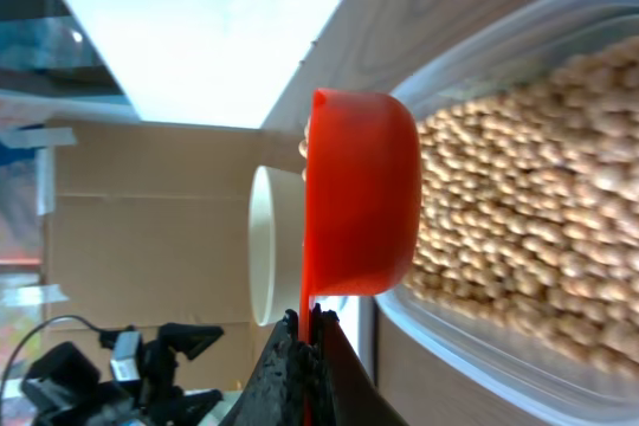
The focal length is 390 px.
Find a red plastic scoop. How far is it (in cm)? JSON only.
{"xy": [363, 154], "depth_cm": 9.4}
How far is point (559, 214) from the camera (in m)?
0.126
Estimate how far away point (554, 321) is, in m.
0.124
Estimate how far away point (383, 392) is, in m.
0.347
